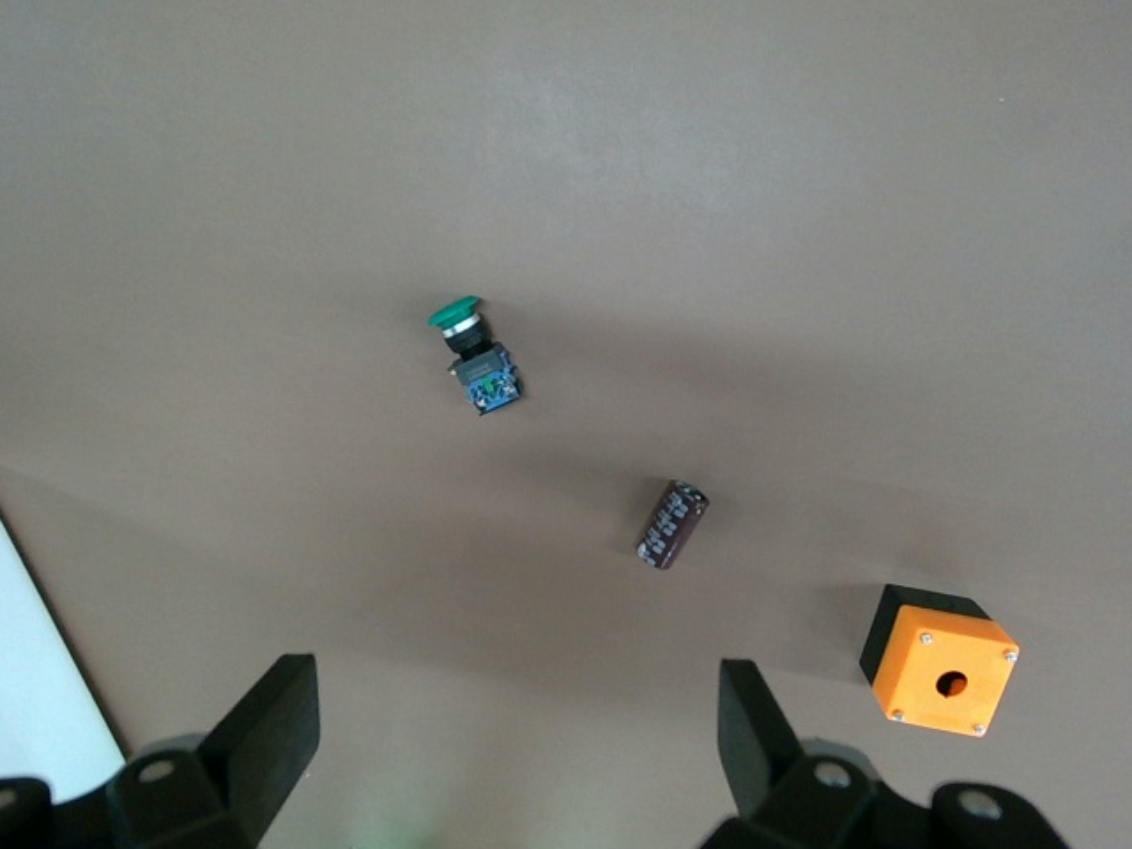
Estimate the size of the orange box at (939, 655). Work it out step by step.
Actual size ≈ 9.9 cm
Edges: (916, 726), (958, 599)
Apparent size = √((958 - 916)² + (726 - 599)²) = 134 px
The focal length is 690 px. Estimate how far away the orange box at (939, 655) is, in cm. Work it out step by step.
Depth = focal length · actual size / apparent size = 690 · 9.9 / 134 = 51.0 cm
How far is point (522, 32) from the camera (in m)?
0.439
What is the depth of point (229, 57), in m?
0.456
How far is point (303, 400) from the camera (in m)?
0.521
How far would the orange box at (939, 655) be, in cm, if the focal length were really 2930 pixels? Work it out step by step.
Depth = focal length · actual size / apparent size = 2930 · 9.9 / 134 = 216.5 cm
